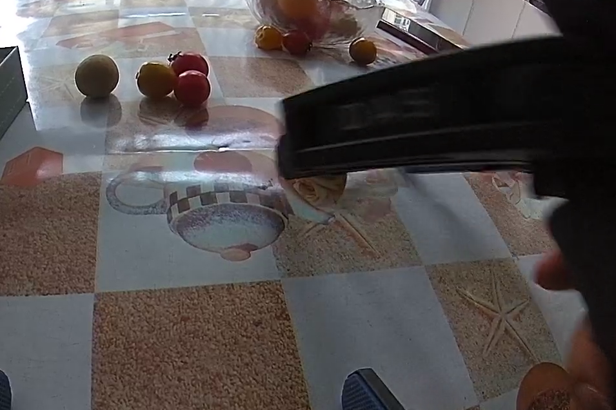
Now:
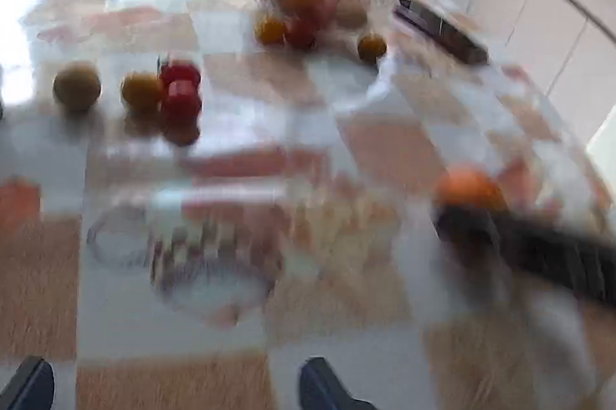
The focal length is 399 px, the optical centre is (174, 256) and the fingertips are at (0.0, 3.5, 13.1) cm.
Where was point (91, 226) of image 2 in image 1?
[111, 182]
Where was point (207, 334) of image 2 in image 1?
[222, 266]
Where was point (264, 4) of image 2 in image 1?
[264, 18]
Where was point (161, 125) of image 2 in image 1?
[173, 108]
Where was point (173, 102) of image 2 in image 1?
[185, 84]
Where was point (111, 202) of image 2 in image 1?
[130, 164]
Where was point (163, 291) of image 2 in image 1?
[179, 232]
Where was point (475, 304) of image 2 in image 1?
[478, 249]
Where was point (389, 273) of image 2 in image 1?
[391, 220]
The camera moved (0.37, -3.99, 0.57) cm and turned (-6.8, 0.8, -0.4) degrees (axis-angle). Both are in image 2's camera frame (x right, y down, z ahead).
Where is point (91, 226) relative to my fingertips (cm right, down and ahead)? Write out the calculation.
In image 1: (111, 182)
Lens distortion: small
With the camera's turn undone = (111, 182) rotated by (6.8, -0.8, 0.4) degrees = (104, 131)
Parallax in y = 131 - 226 = -95 px
Pixels from centre = 131 - 256 = -125 px
Depth = (focal length × move down - pixels from centre × move ahead) / parallax = (399 × (-3.99) - (-125) × 0.57) / (-95) = (-1592.01 - (-71.25)) / (-95) = -1520.76 / (-95) = 16.0 cm
Right of the camera = (x - centre x) × depth / focal length = (91 - 174) × 16.0 / 399 = -3.3 cm
Down from the camera = (y - centre y) × depth / focal length = (226 - 256) × 16.0 / 399 = -1.2 cm
Offset = (right, down, depth) - fingertips = (-3.3, -1.2, 16.0) - (0.0, 3.5, 13.1) = (-3.3, -4.7, 2.9) cm
Between the fingers? no
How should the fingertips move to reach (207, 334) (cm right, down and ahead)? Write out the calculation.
In image 1: (222, 266)
Lens distortion: small
With the camera's turn undone = (222, 266) rotated by (6.8, -0.8, 0.4) degrees = (217, 219)
Parallax in y = 219 - 334 = -115 px
Pixels from centre = 219 - 256 = -37 px
Depth = (focal length × move down - pixels from centre × move ahead) / parallax = (399 × (-3.99) - (-37) × 0.57) / (-115) = (-1592.01 - (-21.09)) / (-115) = -1570.92 / (-115) = 13.7 cm
Right of the camera = (x - centre x) × depth / focal length = (207 - 174) × 13.7 / 399 = 1.1 cm
Down from the camera = (y - centre y) × depth / focal length = (334 - 256) × 13.7 / 399 = 2.7 cm
Offset = (right, down, depth) - fingertips = (1.1, 2.7, 13.7) - (0.0, 3.5, 13.1) = (1.1, -0.8, 0.6) cm
Between the fingers? maybe
